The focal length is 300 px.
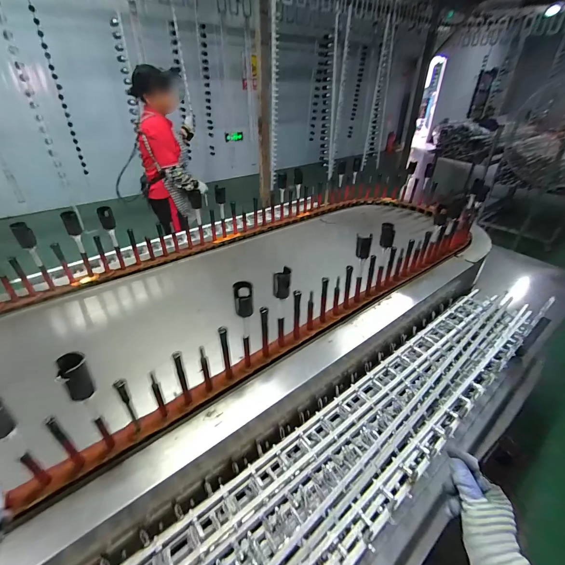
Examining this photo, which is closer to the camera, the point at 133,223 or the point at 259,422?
the point at 259,422

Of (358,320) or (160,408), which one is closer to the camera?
(160,408)

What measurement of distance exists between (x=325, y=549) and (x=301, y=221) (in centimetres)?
126.2

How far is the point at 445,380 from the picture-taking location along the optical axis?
0.847 m

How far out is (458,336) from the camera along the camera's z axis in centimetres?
98.3

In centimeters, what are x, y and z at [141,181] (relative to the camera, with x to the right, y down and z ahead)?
(-92.4, -66.1, 196.7)

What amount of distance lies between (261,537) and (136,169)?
206.5 cm

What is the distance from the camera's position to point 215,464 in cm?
67.0

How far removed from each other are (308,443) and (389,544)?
0.245 meters

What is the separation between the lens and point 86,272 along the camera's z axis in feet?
3.284

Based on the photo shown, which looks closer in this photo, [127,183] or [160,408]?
[160,408]

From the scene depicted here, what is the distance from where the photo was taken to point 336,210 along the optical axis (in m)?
1.631

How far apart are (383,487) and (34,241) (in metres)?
1.114

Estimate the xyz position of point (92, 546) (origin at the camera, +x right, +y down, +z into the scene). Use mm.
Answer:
(-349, 485, 549)

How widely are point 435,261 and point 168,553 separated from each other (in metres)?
1.126

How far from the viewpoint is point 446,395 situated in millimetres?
818

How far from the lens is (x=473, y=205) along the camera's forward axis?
128.2 centimetres

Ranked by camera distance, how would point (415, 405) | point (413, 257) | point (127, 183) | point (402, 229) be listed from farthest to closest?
point (127, 183) → point (402, 229) → point (413, 257) → point (415, 405)

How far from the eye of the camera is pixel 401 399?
80.5 centimetres

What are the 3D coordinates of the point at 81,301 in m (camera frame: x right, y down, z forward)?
(-0.669, 0.062, 0.996)

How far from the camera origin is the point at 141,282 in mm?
1140

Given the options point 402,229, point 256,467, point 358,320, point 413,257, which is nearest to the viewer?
point 256,467

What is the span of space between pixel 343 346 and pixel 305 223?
0.811 m
